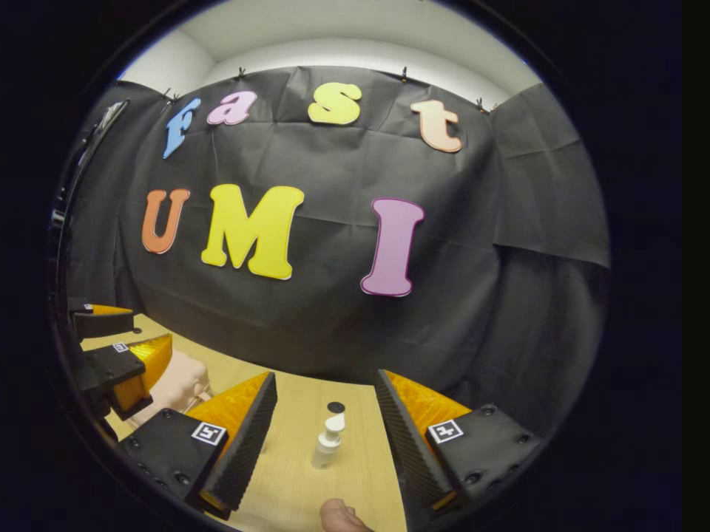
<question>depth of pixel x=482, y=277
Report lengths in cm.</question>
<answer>75.1 centimetres</answer>
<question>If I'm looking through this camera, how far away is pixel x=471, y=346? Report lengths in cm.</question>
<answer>76.8 centimetres</answer>
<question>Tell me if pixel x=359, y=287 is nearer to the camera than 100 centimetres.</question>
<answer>yes</answer>
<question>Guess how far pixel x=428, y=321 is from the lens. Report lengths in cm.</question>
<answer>74.0 centimetres</answer>
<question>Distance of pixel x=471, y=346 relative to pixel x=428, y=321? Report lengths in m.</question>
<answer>0.228 metres</answer>
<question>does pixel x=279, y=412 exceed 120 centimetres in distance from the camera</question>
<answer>no</answer>
